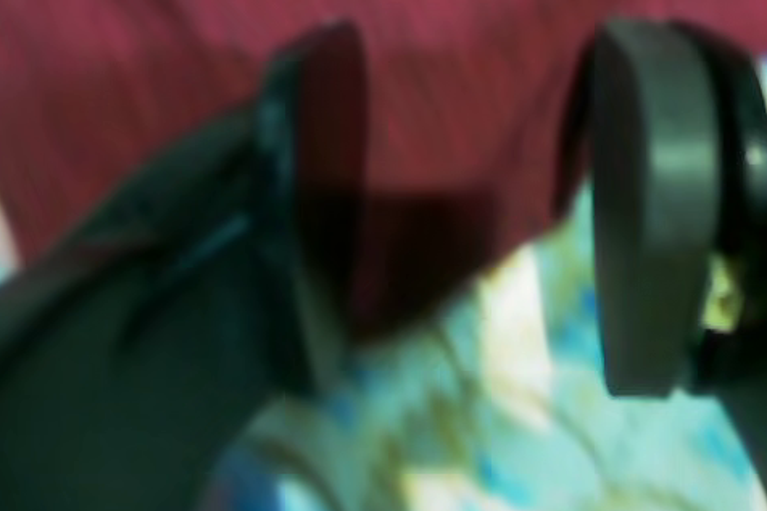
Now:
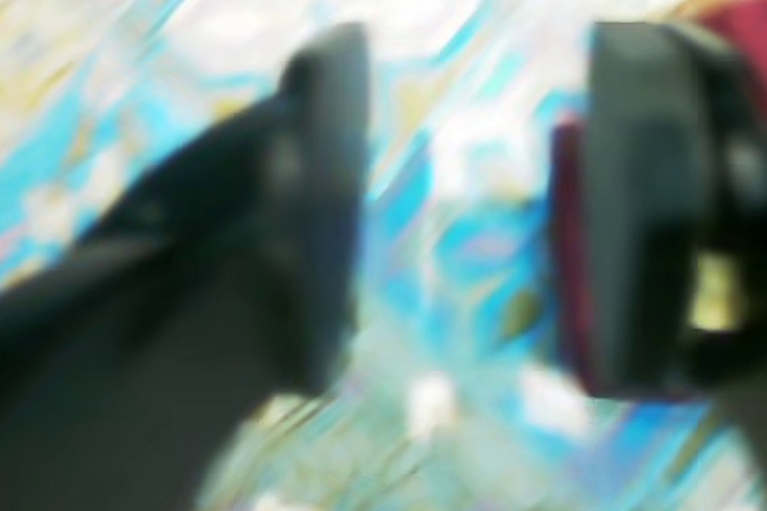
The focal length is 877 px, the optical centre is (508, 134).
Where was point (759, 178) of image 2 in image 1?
on the gripper
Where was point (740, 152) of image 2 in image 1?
on the gripper
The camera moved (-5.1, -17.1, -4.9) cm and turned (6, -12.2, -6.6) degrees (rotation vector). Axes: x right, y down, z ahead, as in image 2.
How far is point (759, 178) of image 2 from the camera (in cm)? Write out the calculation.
Same point in image 1: it moves with the camera, so can't triangulate
Depth by eye ≈ 8.4 cm
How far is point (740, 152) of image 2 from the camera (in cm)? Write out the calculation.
Same point in image 1: it moves with the camera, so can't triangulate
Depth by eye ≈ 8.6 cm
